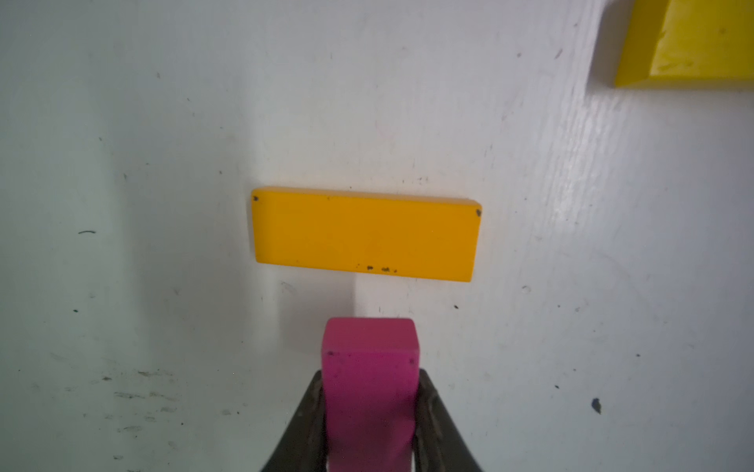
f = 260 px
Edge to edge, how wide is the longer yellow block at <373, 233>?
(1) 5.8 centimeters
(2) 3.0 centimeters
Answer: (2)
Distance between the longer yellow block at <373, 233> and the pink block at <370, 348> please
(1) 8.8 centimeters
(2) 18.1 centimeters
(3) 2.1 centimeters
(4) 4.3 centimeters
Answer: (4)
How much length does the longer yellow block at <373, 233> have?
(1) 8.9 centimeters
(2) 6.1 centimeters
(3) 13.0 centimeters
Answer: (1)
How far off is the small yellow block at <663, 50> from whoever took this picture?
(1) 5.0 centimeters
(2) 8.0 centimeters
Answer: (2)
